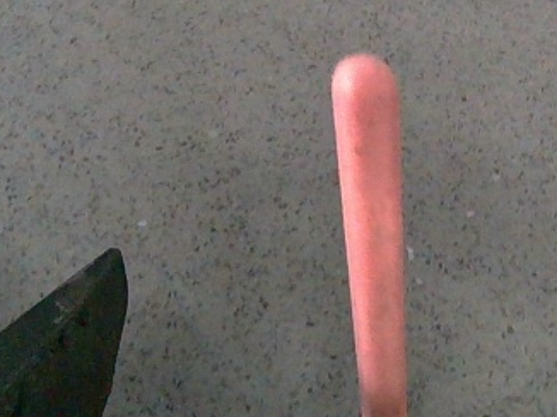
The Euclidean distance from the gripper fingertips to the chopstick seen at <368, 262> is 11 millimetres.
